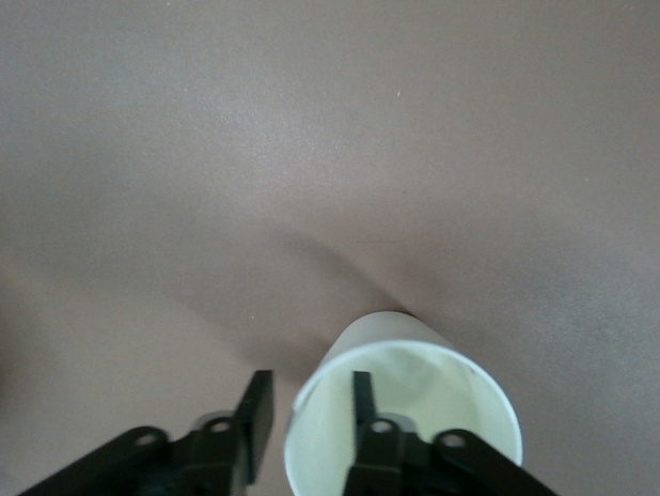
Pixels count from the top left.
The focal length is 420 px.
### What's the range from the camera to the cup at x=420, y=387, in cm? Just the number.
21.4

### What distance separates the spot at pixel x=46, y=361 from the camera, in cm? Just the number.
23.6

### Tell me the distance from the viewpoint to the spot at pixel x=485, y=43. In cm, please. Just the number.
19.4

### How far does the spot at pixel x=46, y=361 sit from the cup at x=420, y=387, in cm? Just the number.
21.0

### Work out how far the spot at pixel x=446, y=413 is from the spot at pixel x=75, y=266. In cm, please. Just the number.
21.1

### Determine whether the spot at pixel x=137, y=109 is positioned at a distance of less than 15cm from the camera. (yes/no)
No

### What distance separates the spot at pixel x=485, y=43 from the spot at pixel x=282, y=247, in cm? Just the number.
13.9

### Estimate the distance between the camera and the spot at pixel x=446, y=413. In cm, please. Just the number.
20.0

